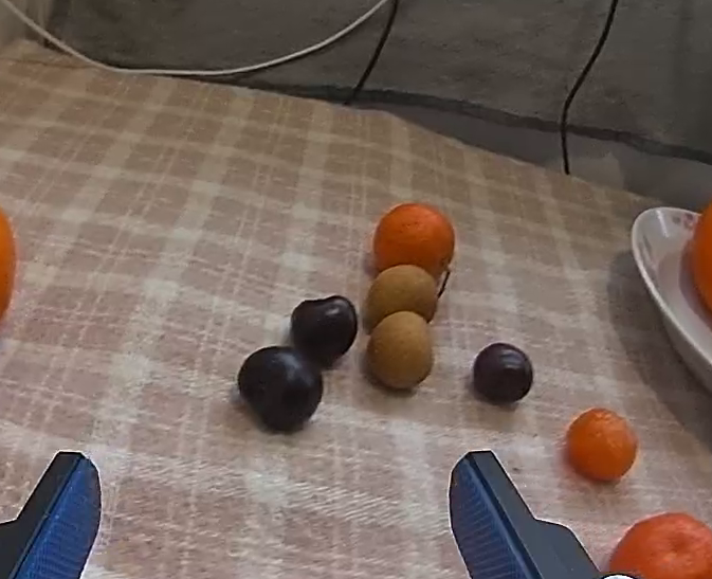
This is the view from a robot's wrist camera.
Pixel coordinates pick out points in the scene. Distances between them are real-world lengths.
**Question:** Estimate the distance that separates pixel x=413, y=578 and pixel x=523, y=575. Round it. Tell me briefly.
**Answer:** Around 4in, point to point.

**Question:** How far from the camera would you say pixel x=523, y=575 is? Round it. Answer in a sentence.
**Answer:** It's roughly 3in from the lens.

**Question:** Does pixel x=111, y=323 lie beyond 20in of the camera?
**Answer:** no

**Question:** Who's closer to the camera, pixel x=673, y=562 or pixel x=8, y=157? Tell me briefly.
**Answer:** Closer: pixel x=673, y=562

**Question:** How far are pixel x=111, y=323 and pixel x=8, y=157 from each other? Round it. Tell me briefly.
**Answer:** Straight line: 5in.

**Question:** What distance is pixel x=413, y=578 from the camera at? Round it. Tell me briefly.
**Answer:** 7in.

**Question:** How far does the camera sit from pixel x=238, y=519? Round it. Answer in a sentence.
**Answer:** Its depth is about 7in.

